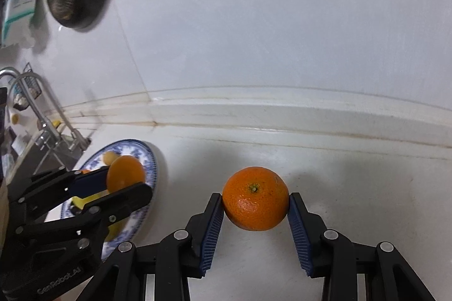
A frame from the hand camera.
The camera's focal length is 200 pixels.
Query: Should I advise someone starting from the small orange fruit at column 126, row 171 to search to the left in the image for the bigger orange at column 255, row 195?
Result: no
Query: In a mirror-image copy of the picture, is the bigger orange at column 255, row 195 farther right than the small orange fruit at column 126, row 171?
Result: no
